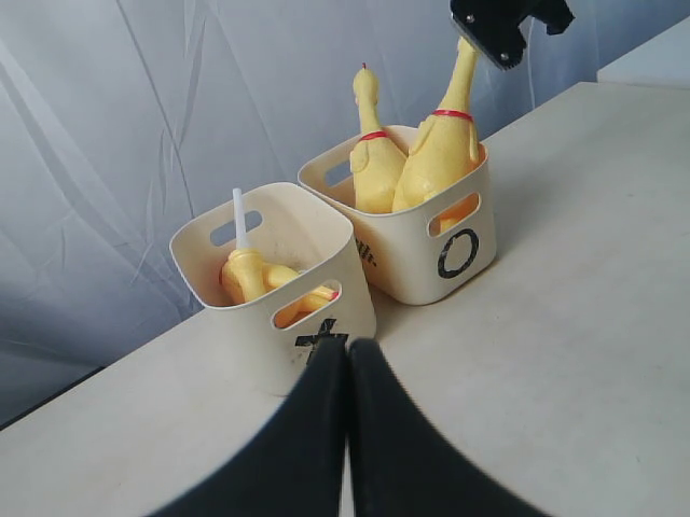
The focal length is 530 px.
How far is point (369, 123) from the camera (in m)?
0.687
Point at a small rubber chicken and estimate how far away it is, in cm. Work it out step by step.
Position in the image: (444, 150)
Opposite edges: (422, 122), (477, 145)
Size in pixels = √((477 − 422)² + (145 − 122)²) = 60 px
Actual size ≈ 6.9 cm
Distance = focal length × actual size ÷ size in pixels = 530 × 6.9 ÷ 60 = 61.0 cm
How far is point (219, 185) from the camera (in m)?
0.883
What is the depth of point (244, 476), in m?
0.066
